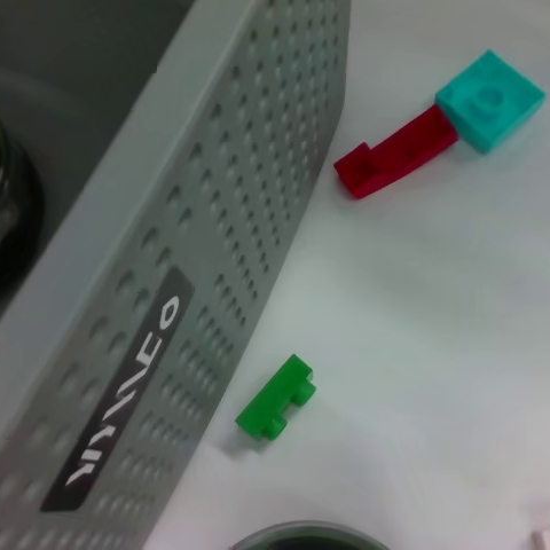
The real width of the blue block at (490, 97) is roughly 3.4 centimetres.
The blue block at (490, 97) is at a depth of 28.5 centimetres.
